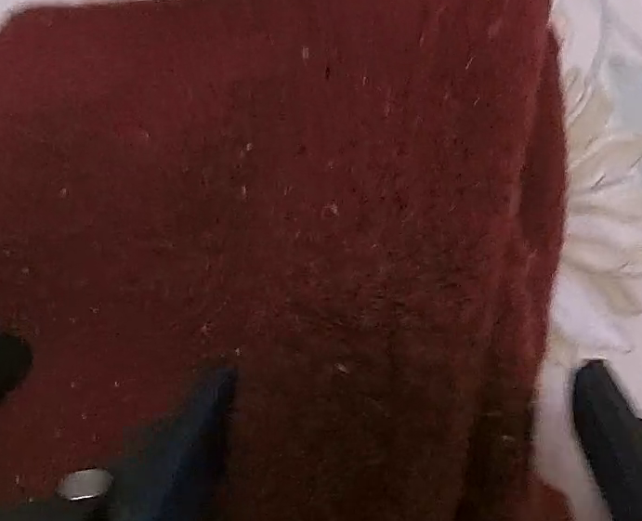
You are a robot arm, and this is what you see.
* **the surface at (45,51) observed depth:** 206 millimetres
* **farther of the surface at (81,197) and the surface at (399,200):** The surface at (81,197)
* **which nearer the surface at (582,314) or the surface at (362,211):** The surface at (362,211)
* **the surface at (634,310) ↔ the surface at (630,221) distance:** 29 millimetres
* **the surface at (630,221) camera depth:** 164 millimetres
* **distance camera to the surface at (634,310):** 157 millimetres
